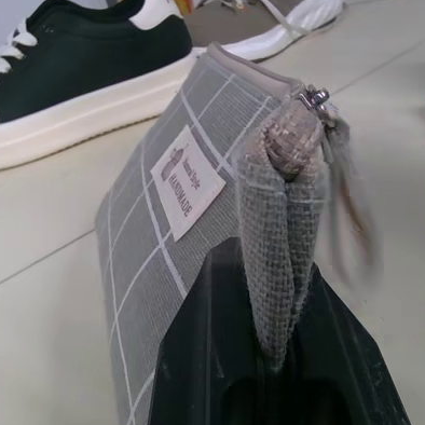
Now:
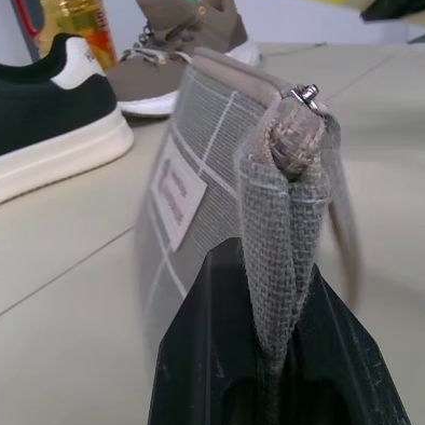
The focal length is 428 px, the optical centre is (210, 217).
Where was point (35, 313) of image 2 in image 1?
hidden
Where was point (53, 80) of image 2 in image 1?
[131, 20]
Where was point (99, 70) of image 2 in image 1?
[176, 12]
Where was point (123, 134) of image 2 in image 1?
hidden
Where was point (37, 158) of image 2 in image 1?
[114, 99]
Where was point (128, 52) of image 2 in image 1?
out of view
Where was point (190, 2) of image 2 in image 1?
out of view
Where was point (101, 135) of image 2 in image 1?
[177, 78]
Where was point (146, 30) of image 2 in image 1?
out of view
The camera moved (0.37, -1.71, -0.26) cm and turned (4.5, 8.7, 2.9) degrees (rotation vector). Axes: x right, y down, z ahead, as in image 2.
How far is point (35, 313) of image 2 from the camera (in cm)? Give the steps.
Match in image 1: hidden, so can't triangulate
Depth by eye ≈ 22.4 cm
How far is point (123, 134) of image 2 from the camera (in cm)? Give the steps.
Match in image 1: hidden, so can't triangulate
Depth by eye ≈ 39.0 cm
